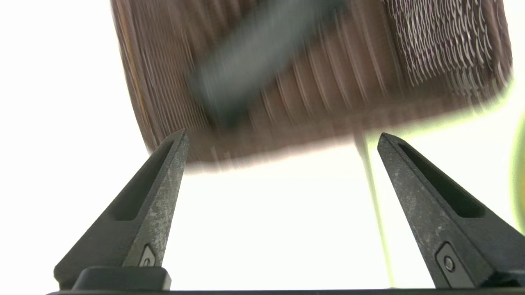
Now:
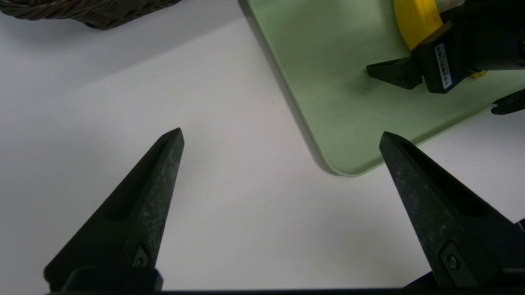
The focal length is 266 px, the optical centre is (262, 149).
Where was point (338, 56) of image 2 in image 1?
hidden
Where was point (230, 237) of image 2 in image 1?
out of view
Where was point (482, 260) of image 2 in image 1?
on the gripper
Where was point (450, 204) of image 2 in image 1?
on the gripper
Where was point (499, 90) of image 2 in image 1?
out of view
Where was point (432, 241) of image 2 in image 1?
on the gripper
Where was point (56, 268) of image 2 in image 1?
on the gripper
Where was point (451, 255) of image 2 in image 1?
on the gripper
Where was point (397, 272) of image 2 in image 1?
out of view
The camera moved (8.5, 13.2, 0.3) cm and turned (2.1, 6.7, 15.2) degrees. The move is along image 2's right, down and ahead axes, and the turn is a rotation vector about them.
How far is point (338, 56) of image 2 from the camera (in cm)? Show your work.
Match in image 1: hidden, so can't triangulate
Estimated depth ≈ 31.6 cm
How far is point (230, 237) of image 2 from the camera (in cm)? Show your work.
Match in image 1: out of view, so can't triangulate
Estimated depth ≈ 29.0 cm
